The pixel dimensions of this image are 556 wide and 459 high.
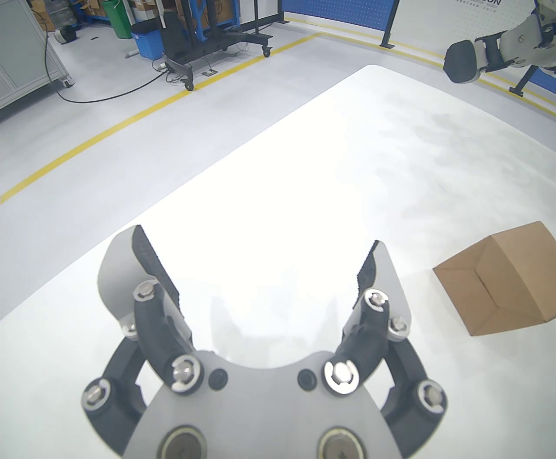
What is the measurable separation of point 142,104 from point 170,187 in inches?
41.26

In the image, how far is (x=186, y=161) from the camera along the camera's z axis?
1245 millimetres

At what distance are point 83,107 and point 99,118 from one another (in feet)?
1.089

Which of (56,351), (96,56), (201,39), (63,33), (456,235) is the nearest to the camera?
(56,351)

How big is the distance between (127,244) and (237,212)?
0.650 feet

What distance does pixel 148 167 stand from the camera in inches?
48.23

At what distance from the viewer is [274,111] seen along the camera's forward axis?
1522 mm

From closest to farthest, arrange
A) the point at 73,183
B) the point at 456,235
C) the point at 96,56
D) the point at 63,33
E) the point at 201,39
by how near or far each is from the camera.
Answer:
1. the point at 456,235
2. the point at 73,183
3. the point at 201,39
4. the point at 96,56
5. the point at 63,33

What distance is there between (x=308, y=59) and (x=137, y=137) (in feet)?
6.024

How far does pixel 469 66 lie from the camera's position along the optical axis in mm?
250

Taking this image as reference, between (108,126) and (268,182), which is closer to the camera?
(268,182)

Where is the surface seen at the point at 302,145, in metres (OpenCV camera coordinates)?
(0.063, -0.149, 0.351)

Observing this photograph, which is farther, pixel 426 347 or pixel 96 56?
pixel 96 56

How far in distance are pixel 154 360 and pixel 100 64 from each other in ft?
11.213

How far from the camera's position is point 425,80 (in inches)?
72.73

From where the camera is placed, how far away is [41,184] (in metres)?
1.188

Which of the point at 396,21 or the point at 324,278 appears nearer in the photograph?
the point at 324,278

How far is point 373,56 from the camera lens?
211.3 cm

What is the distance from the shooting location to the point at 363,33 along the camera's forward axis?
2362 mm

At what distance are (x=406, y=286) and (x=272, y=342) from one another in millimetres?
162

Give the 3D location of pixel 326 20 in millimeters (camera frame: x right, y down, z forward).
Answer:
(789, -2742, 2496)

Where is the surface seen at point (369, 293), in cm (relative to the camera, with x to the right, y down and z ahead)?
(4.5, 2.6, 8.8)

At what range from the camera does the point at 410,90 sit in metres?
0.464
